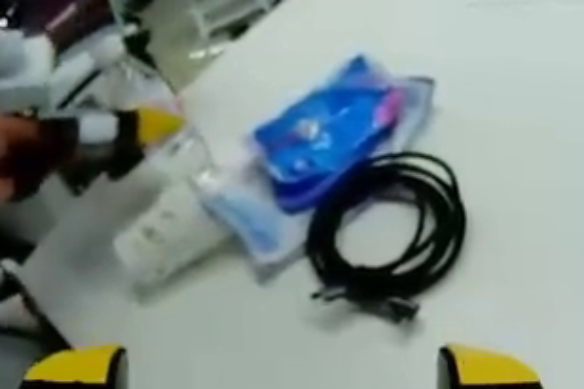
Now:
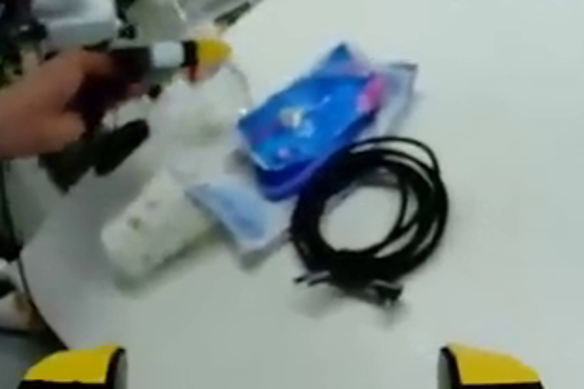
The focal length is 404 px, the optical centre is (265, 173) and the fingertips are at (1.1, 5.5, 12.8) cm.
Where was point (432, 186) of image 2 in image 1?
[450, 204]
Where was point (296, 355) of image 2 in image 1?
[310, 370]
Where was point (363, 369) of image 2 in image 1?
[376, 384]
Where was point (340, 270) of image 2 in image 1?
[356, 286]
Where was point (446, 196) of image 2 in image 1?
[464, 214]
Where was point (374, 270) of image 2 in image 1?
[391, 287]
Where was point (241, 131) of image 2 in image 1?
[257, 142]
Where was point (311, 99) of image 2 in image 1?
[328, 111]
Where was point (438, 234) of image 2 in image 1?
[456, 252]
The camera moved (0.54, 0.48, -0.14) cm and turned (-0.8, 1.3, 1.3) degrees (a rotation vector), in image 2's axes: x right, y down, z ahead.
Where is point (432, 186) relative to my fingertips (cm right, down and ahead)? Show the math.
Match in image 1: (450, 204)
Lens distortion: too large to triangulate
Depth ≈ 23.1 cm
Right of the camera ≈ 10.1 cm
Down from the camera ≈ 0.8 cm
From the fingertips = (right, down, depth) − fingertips = (10.1, 0.8, 23.1) − (1.1, 5.5, 12.8) = (9.0, -4.7, 10.3) cm
Would closing now pinch that exact spot? no
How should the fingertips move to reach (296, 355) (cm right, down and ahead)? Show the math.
Match in image 1: (310, 370)
Lens distortion: too large to triangulate
Depth ≈ 20.8 cm
Right of the camera ≈ 1.7 cm
Down from the camera ≈ 10.1 cm
From the fingertips = (right, down, depth) − fingertips = (1.7, 10.1, 20.8) − (1.1, 5.5, 12.8) = (0.6, 4.6, 8.0) cm
Would closing now pinch that exact spot? no
